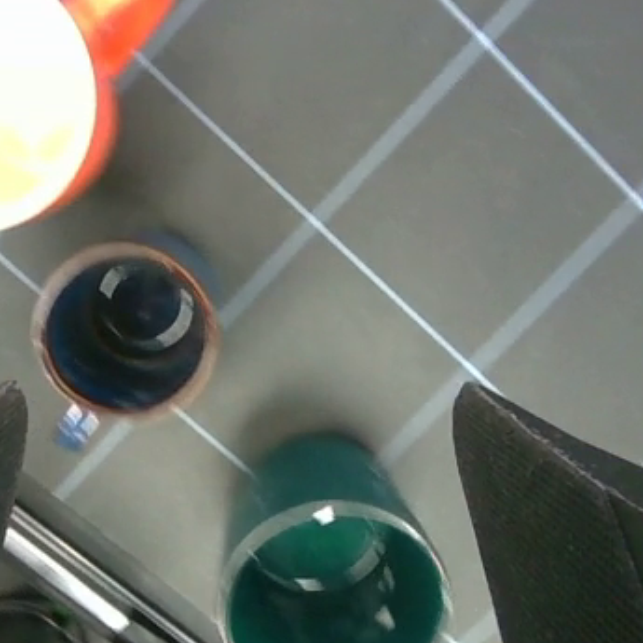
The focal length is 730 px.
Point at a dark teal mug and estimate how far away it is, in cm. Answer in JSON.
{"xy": [334, 584], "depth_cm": 34.8}
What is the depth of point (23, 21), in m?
0.221
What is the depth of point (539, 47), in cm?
32.7
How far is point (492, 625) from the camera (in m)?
0.375
